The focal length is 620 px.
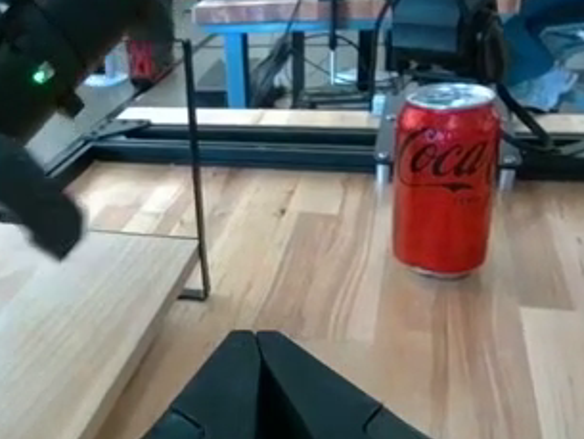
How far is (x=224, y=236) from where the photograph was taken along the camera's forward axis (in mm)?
517

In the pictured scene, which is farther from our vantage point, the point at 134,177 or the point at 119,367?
the point at 134,177

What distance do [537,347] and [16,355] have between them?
301 millimetres

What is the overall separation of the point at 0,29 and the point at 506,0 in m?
1.49

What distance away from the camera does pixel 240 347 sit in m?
0.10

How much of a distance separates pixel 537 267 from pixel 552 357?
102 millimetres

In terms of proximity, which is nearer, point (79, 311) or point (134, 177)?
point (79, 311)

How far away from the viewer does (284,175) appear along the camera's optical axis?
2.044 feet

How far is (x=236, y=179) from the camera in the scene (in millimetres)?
622

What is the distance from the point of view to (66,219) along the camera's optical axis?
21.7 cm

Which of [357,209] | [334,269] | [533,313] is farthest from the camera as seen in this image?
[357,209]

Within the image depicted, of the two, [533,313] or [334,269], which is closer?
[533,313]

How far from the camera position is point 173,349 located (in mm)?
384

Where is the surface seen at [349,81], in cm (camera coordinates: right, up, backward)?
(25.3, 63.9, -300.1)

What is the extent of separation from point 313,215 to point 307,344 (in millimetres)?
174

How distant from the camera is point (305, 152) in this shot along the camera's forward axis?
63.4 cm

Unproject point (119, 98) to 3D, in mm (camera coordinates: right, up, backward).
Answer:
(-1074, 748, -3779)

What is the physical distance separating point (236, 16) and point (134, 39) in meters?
1.44

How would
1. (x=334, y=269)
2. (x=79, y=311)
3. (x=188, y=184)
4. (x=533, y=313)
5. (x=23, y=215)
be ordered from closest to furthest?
(x=23, y=215) < (x=79, y=311) < (x=533, y=313) < (x=334, y=269) < (x=188, y=184)

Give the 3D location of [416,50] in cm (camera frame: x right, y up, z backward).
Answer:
(10.1, 14.0, -54.7)

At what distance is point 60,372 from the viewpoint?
300mm

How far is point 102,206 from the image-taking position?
575 millimetres

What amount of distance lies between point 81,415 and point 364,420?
23.9cm
